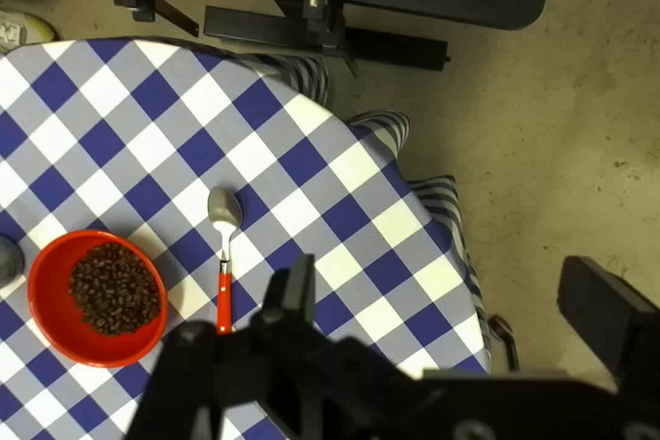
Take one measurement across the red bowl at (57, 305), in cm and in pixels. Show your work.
Actual span ≈ 16.1 cm
Edge pixels: (54, 240), (141, 358)
Span in the image = √((141 - 54)² + (358 - 240)²) = 147 px
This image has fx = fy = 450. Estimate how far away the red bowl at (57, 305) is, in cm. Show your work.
Depth = focal length · actual span / span in the image = 450 · 16.1 / 147 = 49.3 cm
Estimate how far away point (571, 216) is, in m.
1.207
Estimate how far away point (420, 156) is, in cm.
121.7
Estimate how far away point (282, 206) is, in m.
0.519
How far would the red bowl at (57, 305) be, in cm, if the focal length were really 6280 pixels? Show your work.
Depth = focal length · actual span / span in the image = 6280 · 16.1 / 147 = 687.8 cm
